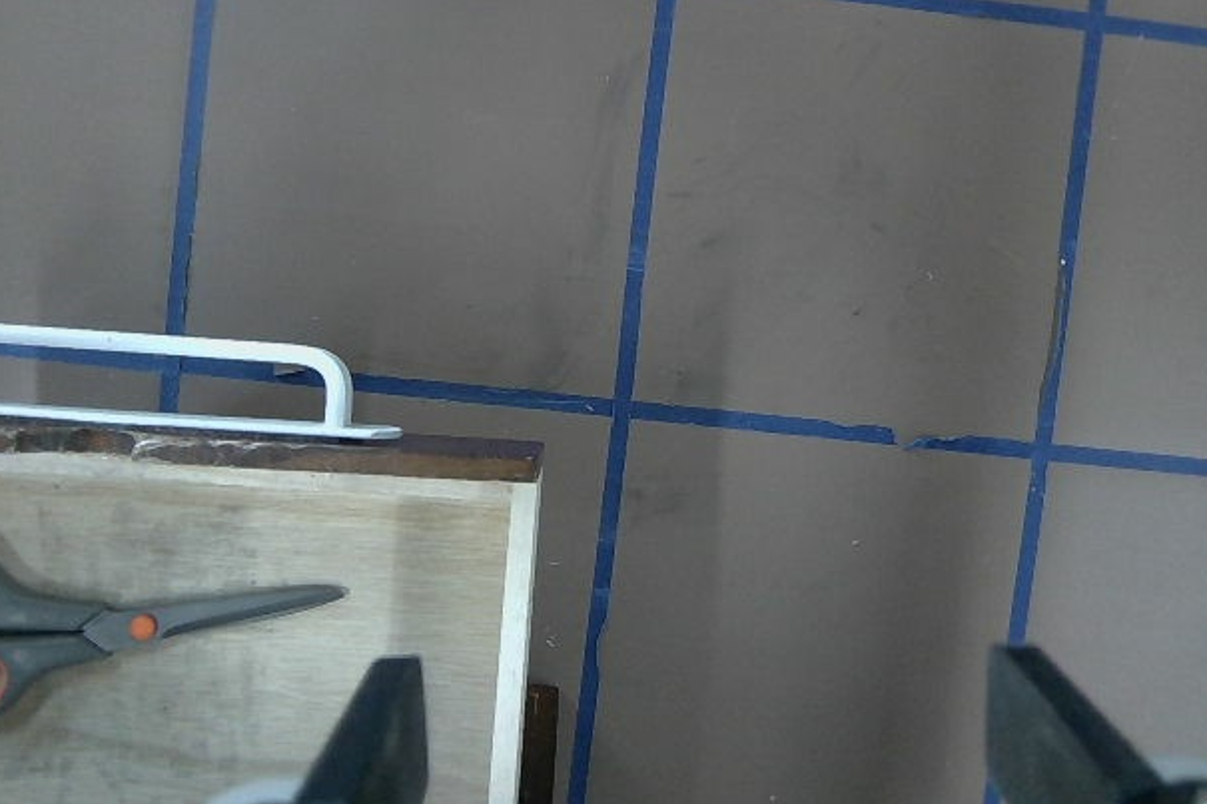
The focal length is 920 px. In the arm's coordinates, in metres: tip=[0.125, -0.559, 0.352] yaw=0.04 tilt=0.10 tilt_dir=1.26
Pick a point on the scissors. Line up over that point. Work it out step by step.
Scissors: at (38, 631)
Going straight down, the gripper lands at: (634, 437)
Offset right in the image ≈ -0.239 m
Offset up in the image ≈ -0.054 m
Image right, in the arm's axes = (cos(yaw), sin(yaw)) = (cos(0.04), sin(0.04)) = (0.999, 0.040)
Image up, in the arm's axes = (-sin(yaw), cos(yaw)) = (-0.040, 0.999)
Move = offset right × image right + offset up × image up = -0.239 × (0.999, 0.040) + (-0.054) × (-0.040, 0.999) = (-0.237, -0.064) m
Goal = tip + move = (0.125, -0.559) + (-0.237, -0.064) = (-0.112, -0.623) m
Length of the move = √((-0.237)² + (-0.064)²) = 0.245 m
Lined up before the move (within 0.02 m)? 0.245 ≥ 0.02, so no
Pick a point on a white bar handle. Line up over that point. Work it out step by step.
White bar handle: at (310, 360)
Going straight down, the gripper lands at: (634, 437)
Offset right in the image ≈ -0.125 m
Offset up in the image ≈ 0.050 m
Image right, in the arm's axes = (cos(yaw), sin(yaw)) = (cos(0.04), sin(0.04)) = (0.999, 0.040)
Image up, in the arm's axes = (-sin(yaw), cos(yaw)) = (-0.040, 0.999)
Move = offset right × image right + offset up × image up = -0.125 × (0.999, 0.040) + 0.050 × (-0.040, 0.999) = (-0.127, 0.045) m
Goal = tip + move = (0.125, -0.559) + (-0.127, 0.045) = (-0.002, -0.514) m
Length of the move = √((-0.127)² + 0.045²) = 0.135 m
Lined up before the move (within 0.02 m)? 0.135 ≥ 0.02, so no
